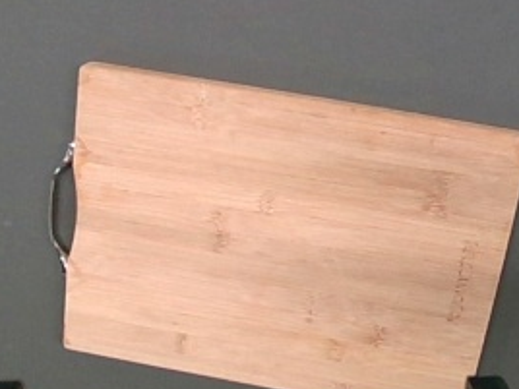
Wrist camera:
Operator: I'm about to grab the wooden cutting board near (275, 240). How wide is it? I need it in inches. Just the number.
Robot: 12.8
